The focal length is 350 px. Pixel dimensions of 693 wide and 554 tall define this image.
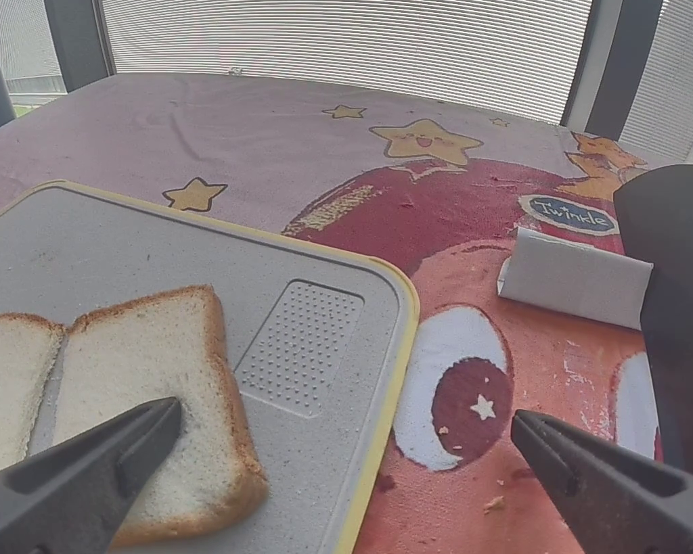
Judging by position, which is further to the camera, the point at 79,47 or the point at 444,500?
the point at 79,47

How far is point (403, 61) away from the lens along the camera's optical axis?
0.66 meters

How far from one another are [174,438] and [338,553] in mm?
50

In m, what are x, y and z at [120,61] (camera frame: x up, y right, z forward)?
(0.724, -0.786, 0.948)

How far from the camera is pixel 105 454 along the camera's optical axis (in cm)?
6.5

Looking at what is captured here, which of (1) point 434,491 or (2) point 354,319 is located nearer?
(1) point 434,491

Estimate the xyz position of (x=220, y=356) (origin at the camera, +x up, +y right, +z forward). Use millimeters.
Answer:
(-24, -37, 101)

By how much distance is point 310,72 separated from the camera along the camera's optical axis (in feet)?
2.49

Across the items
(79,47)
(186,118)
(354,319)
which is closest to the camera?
(354,319)

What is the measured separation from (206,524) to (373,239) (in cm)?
12.9

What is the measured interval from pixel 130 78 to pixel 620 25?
0.71m

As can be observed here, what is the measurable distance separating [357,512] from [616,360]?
11.1 centimetres

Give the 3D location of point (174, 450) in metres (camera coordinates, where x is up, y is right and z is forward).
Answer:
(-0.045, -0.044, 0.081)

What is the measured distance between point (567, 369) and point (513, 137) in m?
0.22

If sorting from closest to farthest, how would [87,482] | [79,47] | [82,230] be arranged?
[87,482], [82,230], [79,47]

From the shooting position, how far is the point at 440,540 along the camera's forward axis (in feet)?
0.26

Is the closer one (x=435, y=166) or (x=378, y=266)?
(x=378, y=266)

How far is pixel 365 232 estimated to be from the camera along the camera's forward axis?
168 mm

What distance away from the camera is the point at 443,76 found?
0.65m

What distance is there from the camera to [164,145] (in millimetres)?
234

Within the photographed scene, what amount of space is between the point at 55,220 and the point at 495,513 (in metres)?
0.24

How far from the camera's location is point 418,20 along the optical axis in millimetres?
592

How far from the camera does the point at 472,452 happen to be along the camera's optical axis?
0.317 ft
